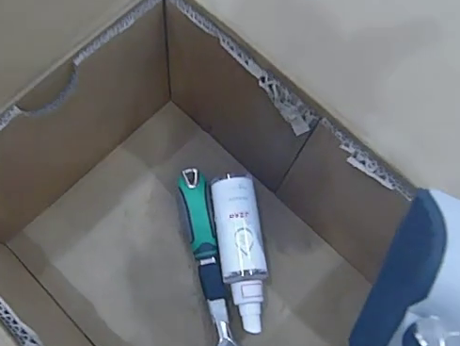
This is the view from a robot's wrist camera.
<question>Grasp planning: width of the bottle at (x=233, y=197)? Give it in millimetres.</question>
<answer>37 mm.</answer>
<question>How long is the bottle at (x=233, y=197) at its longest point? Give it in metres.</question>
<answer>0.131 m.</answer>
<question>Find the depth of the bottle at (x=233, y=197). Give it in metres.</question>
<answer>0.389 m.</answer>
